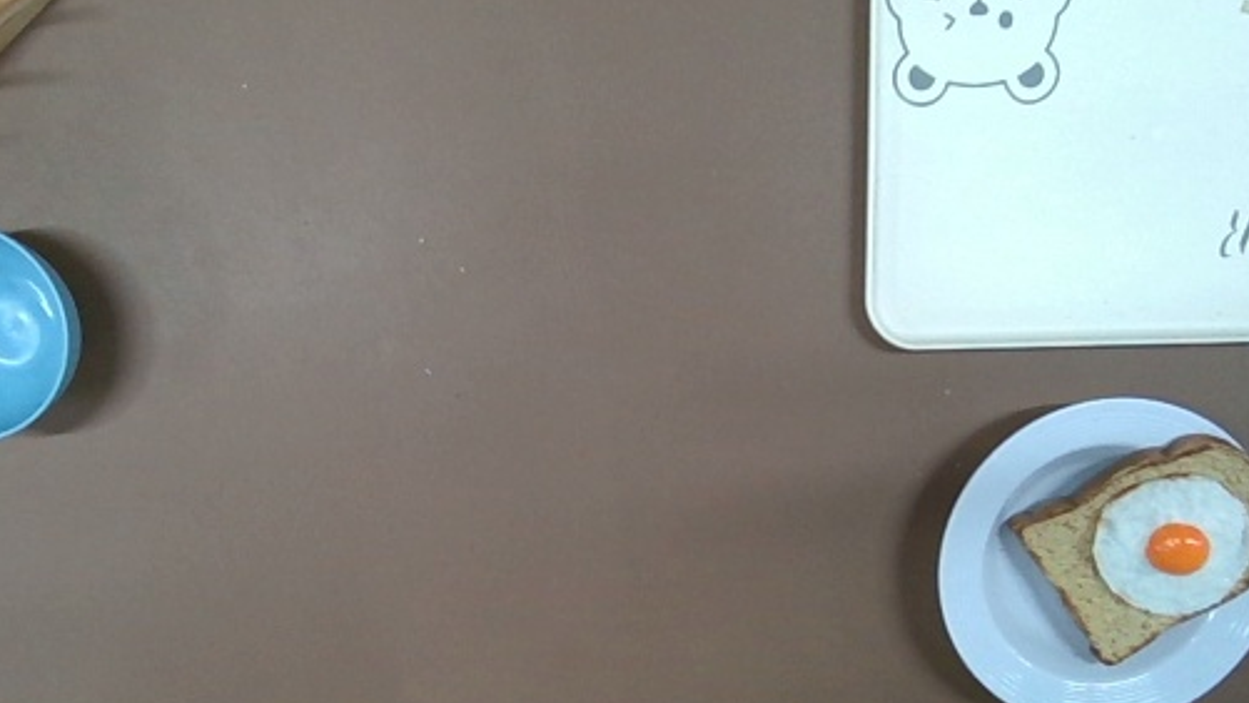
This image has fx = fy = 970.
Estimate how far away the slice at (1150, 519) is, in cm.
58.0
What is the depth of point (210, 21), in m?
0.613
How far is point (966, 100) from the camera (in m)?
0.610
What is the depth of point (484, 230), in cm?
62.8
